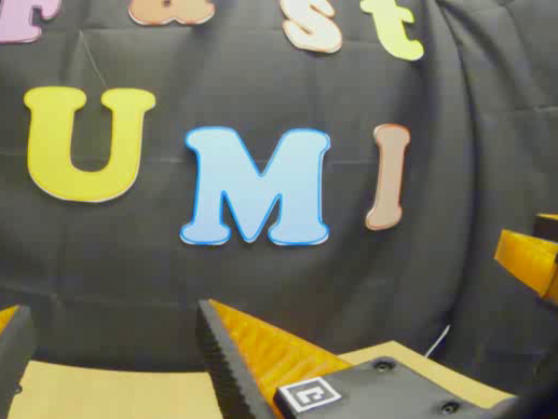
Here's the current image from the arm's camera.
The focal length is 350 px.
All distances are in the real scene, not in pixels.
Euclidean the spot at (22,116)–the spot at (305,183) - 24.2 in
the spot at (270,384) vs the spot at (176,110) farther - the spot at (176,110)
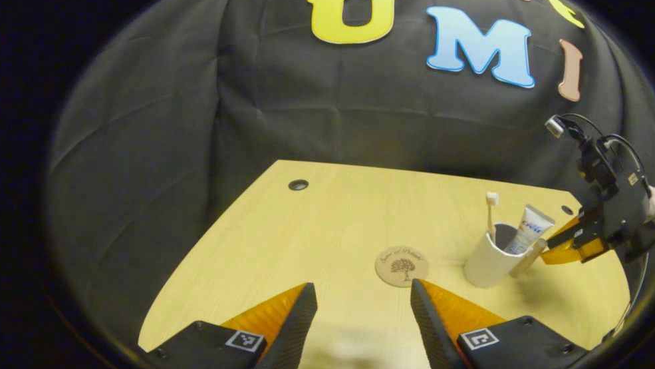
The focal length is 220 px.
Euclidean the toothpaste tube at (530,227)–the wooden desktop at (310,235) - 15.9 in
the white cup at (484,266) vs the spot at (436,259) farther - the spot at (436,259)
